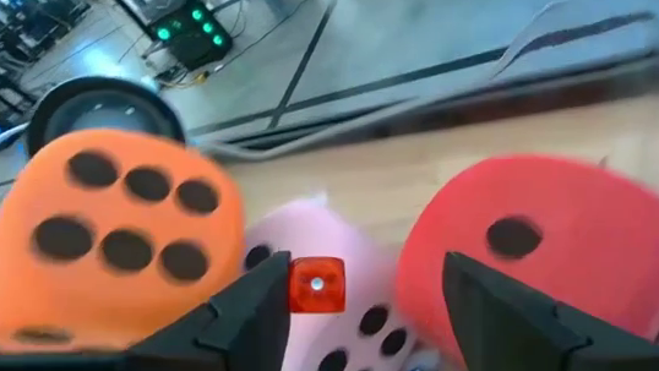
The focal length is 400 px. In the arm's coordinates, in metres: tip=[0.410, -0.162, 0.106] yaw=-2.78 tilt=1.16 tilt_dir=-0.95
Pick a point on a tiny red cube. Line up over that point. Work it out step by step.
Tiny red cube: pixel (316, 287)
Spot straight below the gripper: (430, 328)
Error right in the picture ≈ -0.011 m
Error up in the picture ≈ -0.009 m, ignoring height (the point only appears above the landing spot because of the viewpoint)
Picture right, in the arm's axes = (cos(yaw), sin(yaw)) = (cos(-2.78), sin(-2.78)) = (-0.935, -0.354)
Picture up, in the arm's axes = (-sin(yaw), cos(yaw)) = (0.354, -0.935)
Move = error right × picture right + error up × picture up = -0.011 × (-0.935, -0.354) + (-0.009) × (0.354, -0.935) = (0.007, 0.012) m
New position = tip + move = (0.410, -0.162) + (0.007, 0.012) = (0.417, -0.150) m
Length of the move = √(0.007² + 0.012²) = 0.014 m
Lined up already (within 0.02 m)? 0.014 < 0.02, so yes
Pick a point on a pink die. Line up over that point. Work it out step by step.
Pink die: pixel (337, 338)
Spot straight below the gripper: (430, 328)
Error right in the picture ≈ -0.043 m
Error up in the picture ≈ 0.009 m, ignoring height (the point only appears below the landing spot because of the viewpoint)
Picture right, in the arm's axes = (cos(yaw), sin(yaw)) = (cos(-2.78), sin(-2.78)) = (-0.935, -0.354)
Picture up, in the arm's axes = (-sin(yaw), cos(yaw)) = (0.354, -0.935)
Move = error right × picture right + error up × picture up = -0.043 × (-0.935, -0.354) + 0.009 × (0.354, -0.935) = (0.043, 0.007) m
New position = tip + move = (0.410, -0.162) + (0.043, 0.007) = (0.453, -0.155) m
Length of the move = √(0.043² + 0.007²) = 0.044 m
Lined up already (within 0.02 m)? 0.044 ≥ 0.02, so no
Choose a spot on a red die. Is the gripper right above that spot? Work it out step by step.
Red die: pixel (544, 247)
Spot straight below the gripper: (430, 328)
Error right in the picture ≈ 0.044 m
Error up in the picture ≈ 0.013 m
Picture right, in the arm's axes = (cos(yaw), sin(yaw)) = (cos(-2.78), sin(-2.78)) = (-0.935, -0.354)
Picture up, in the arm's axes = (-sin(yaw), cos(yaw)) = (0.354, -0.935)
Move = error right × picture right + error up × picture up = 0.044 × (-0.935, -0.354) + 0.013 × (0.354, -0.935) = (-0.037, -0.028) m
New position = tip + move = (0.410, -0.162) + (-0.037, -0.028) = (0.373, -0.190) m
Length of the move = √((-0.037)² + (-0.028)²) = 0.046 m
Lined up (within 0.02 m)? 0.046 ≥ 0.02, so no
